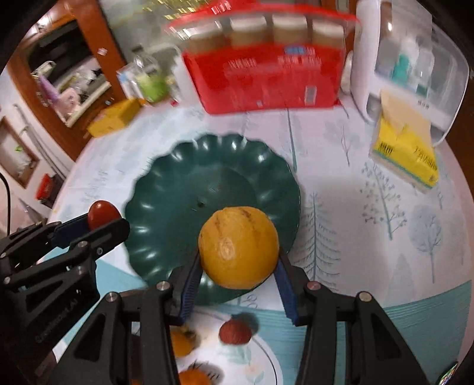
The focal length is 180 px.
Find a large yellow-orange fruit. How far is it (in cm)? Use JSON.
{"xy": [237, 242], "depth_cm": 9.7}
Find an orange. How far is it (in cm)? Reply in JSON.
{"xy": [181, 344], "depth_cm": 14.0}
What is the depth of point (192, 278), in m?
0.087
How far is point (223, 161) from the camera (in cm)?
26.5
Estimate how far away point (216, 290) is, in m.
0.172
